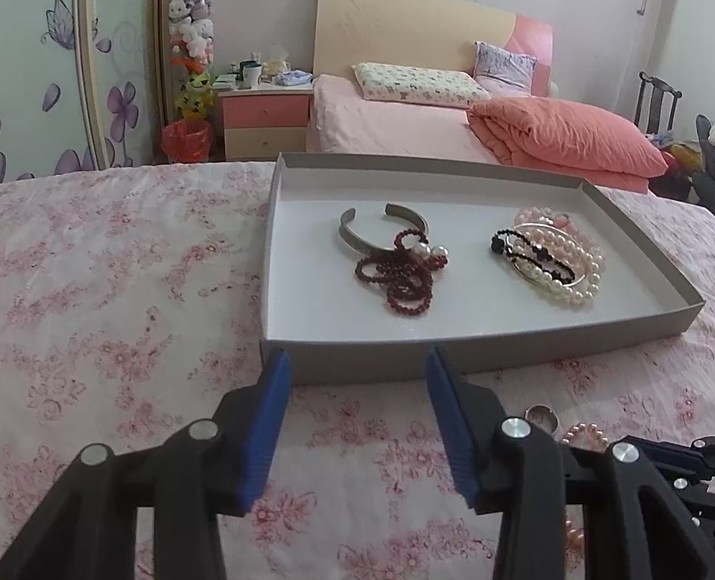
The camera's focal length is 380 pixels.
Prompt: What's the spatial distance between pixel (147, 557) and pixel (297, 115) (cm)?
Response: About 190.6cm.

Prompt: Is pixel (297, 115) out past 300cm from the camera? Write 1 for yes and 0 for no.
Response: 0

Prompt: Which one's nearer, pixel (197, 57) or pixel (614, 155)?
Response: It's pixel (614, 155).

